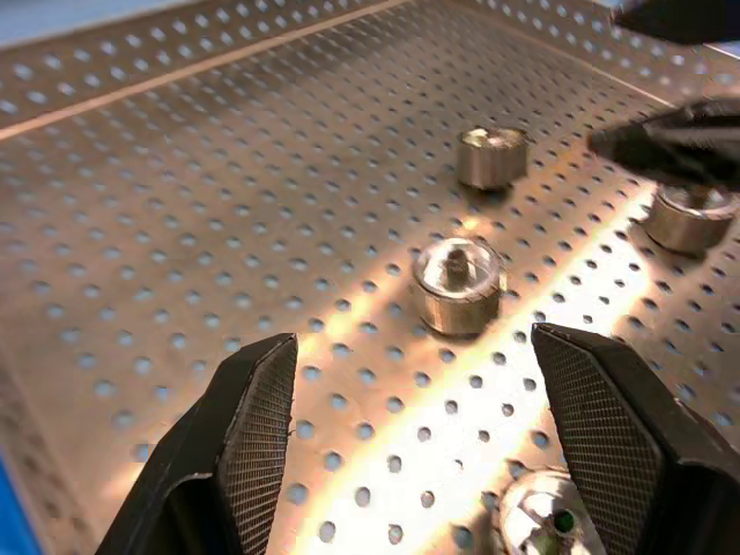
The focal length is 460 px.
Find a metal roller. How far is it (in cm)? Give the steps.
Pixel: (491, 155)
Endpoints: (458, 158), (526, 158)
Size in the image = 526 - 458 = 68 px
Real size ≈ 4.3 cm
Distance = focal length · real size / size in the image = 460 · 4.3 / 68 = 29.1 cm
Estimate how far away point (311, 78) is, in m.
0.373
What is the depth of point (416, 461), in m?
0.205
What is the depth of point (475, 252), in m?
0.243
